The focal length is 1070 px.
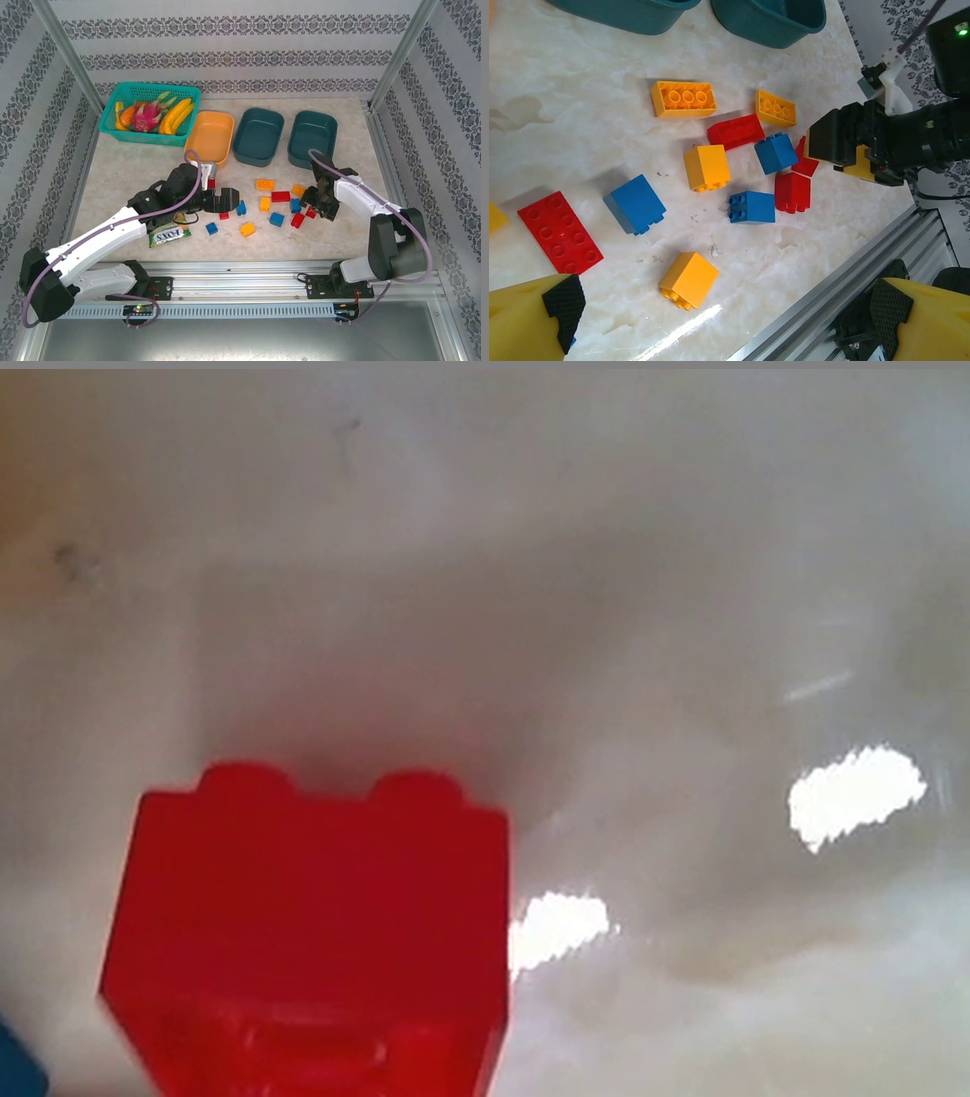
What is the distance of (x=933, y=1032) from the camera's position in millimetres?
123

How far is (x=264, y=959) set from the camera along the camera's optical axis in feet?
0.266

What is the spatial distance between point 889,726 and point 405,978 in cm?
5.8

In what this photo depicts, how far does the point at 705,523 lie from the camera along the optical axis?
0.104m

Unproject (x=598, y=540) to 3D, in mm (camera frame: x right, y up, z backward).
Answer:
(11, 18, -104)

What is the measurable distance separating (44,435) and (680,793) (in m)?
0.072

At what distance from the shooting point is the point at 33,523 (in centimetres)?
10.1

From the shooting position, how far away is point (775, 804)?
113mm

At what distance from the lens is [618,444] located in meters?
0.101

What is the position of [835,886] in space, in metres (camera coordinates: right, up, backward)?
(0.037, -0.016, -0.116)

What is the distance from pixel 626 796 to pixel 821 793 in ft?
0.065

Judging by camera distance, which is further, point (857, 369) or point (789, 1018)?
point (789, 1018)

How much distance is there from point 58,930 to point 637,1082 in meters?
0.068

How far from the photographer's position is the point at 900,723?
0.111 metres

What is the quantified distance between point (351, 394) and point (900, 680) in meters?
0.060

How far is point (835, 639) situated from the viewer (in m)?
0.108

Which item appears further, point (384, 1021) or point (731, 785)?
point (731, 785)

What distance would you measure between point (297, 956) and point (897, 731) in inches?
2.57

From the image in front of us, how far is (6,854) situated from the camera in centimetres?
11.2

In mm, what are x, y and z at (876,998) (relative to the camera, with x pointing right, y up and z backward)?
(43, -29, -121)
